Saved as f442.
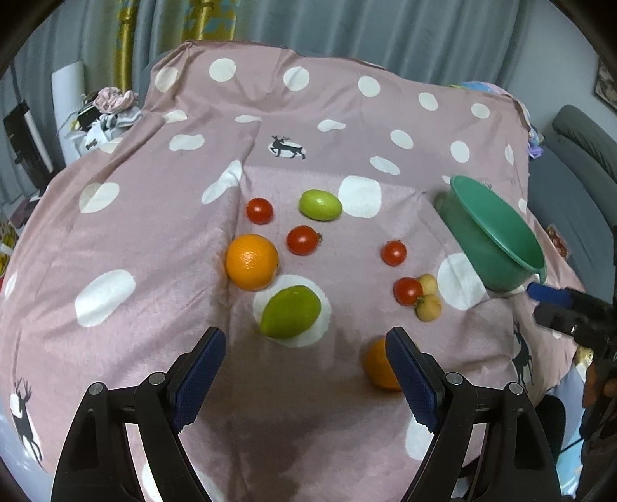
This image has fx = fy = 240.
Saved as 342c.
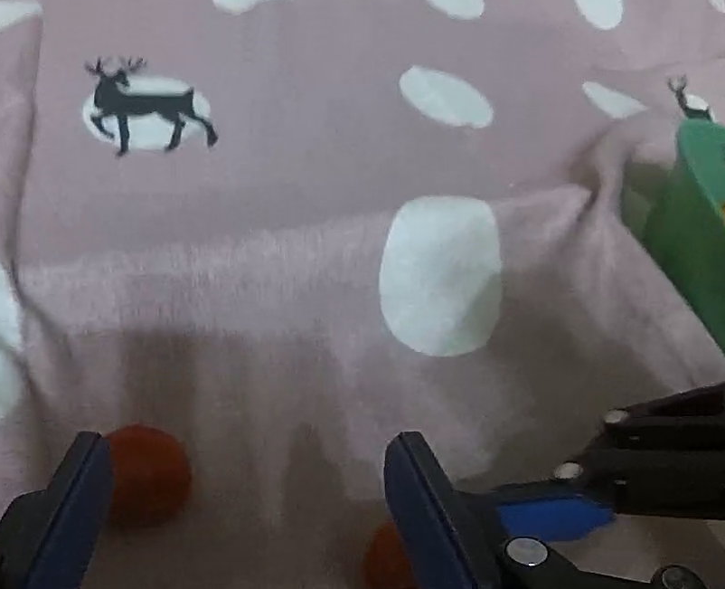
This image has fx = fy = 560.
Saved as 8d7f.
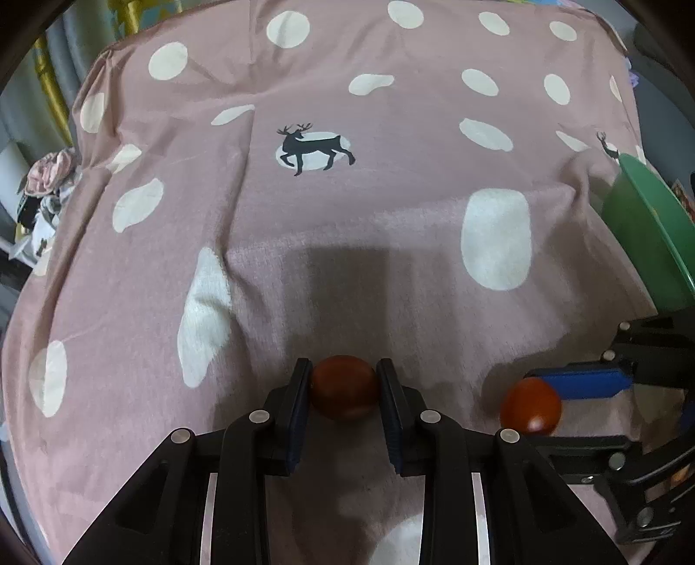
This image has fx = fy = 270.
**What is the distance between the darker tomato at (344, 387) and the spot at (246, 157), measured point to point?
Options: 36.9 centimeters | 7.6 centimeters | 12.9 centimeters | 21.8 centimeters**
21.8 centimeters

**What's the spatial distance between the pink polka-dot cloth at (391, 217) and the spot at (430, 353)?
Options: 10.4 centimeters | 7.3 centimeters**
7.3 centimeters

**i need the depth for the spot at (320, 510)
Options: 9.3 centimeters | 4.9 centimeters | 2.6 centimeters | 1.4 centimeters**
9.3 centimeters

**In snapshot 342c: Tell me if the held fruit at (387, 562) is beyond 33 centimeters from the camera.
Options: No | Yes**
No

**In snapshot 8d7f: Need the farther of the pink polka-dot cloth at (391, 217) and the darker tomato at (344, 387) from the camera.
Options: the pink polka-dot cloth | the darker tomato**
the pink polka-dot cloth

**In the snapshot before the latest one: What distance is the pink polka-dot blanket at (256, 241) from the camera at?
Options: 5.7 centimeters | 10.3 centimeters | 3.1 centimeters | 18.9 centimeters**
18.9 centimeters

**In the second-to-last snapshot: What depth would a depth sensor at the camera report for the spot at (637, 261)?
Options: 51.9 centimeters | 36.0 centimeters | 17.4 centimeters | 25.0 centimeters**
25.0 centimeters

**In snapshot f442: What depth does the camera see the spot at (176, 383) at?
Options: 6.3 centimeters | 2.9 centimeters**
6.3 centimeters

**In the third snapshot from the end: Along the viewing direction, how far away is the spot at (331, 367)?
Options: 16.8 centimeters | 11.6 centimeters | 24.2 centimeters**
16.8 centimeters

